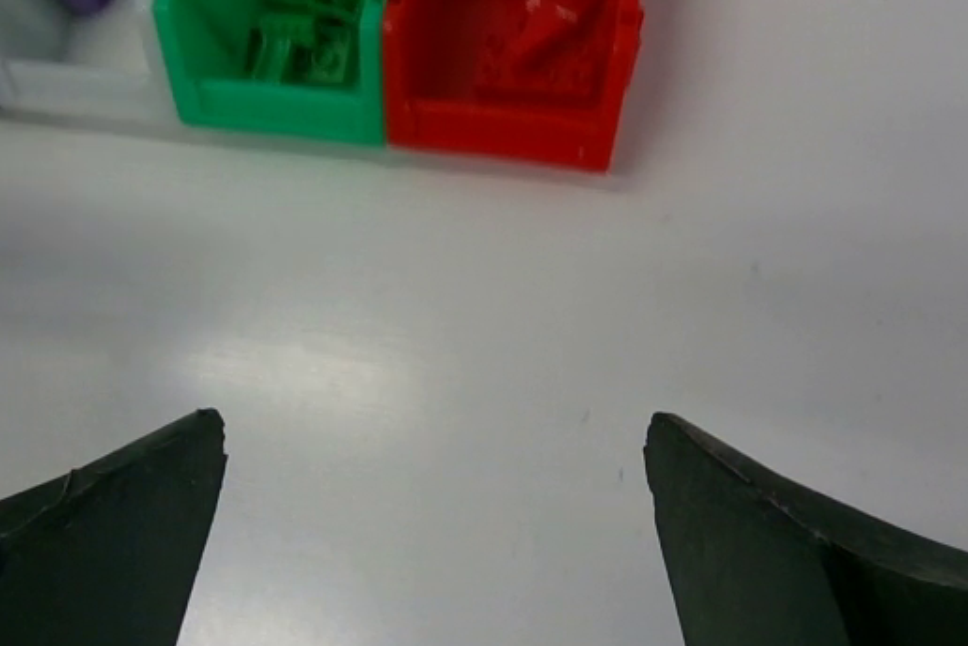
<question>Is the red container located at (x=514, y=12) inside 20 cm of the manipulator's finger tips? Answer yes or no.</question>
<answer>no</answer>
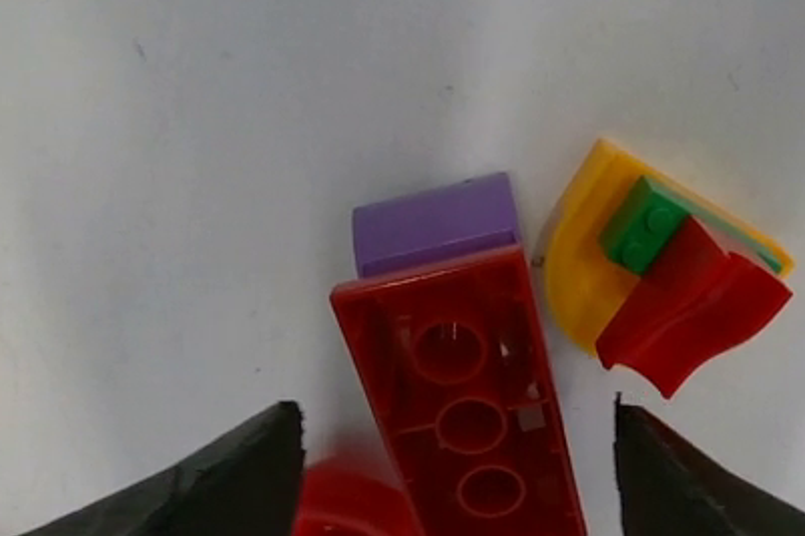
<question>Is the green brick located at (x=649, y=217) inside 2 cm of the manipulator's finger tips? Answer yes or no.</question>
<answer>no</answer>
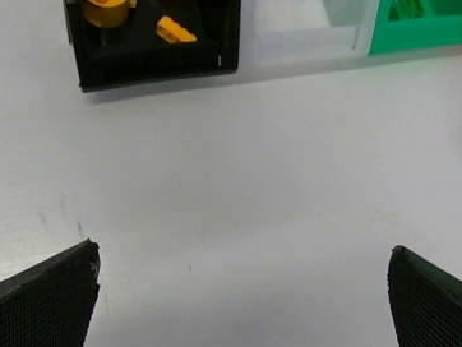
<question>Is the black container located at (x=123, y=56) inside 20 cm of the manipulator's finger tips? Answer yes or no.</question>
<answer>no</answer>
